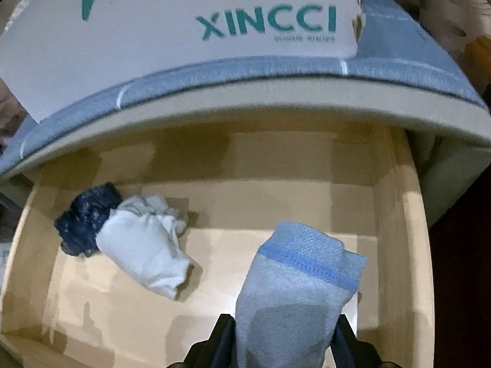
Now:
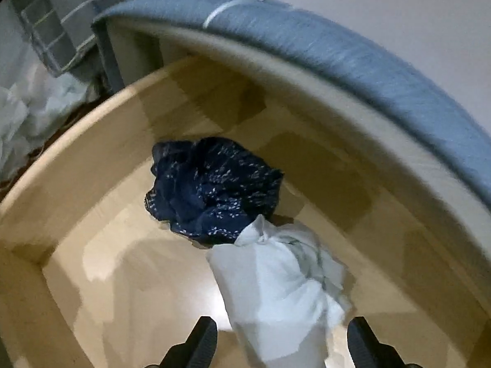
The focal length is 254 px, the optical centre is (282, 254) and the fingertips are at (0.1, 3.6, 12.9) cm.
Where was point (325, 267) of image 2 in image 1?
[151, 204]
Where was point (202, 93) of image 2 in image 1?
[63, 180]
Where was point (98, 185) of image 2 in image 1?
[45, 268]
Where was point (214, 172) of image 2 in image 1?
[83, 210]
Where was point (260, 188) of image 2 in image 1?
[102, 197]
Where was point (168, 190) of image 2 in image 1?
[69, 237]
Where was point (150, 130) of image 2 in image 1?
[50, 219]
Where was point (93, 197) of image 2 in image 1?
[46, 276]
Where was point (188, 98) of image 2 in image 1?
[58, 188]
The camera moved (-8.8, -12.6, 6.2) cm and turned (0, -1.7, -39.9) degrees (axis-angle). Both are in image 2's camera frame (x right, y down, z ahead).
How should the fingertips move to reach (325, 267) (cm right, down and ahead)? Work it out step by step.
Same point in image 1: (151, 204)
Lens distortion: too large to triangulate
Depth ≈ 16.0 cm
Right of the camera = (x - centre x) * depth / focal length = (325 - 282) * 16.0 / 254 = 2.7 cm
Down from the camera = (y - centre y) * depth / focal length = (267 - 254) * 16.0 / 254 = 0.8 cm
From the fingertips = (right, down, depth) - fingertips = (2.7, 0.8, 16.0) - (0.1, 3.6, 12.9) = (2.6, -2.8, 3.1) cm
Would the fingertips close on that exact spot? no
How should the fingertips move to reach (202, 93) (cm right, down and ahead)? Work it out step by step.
Same point in image 1: (63, 180)
Lens distortion: too large to triangulate
Depth ≈ 18.5 cm
Right of the camera ≈ -7.2 cm
Down from the camera ≈ -14.5 cm
From the fingertips = (right, down, depth) - fingertips = (-7.2, -14.5, 18.5) - (0.1, 3.6, 12.9) = (-7.3, -18.1, 5.6) cm
Would the fingertips close on that exact spot? no
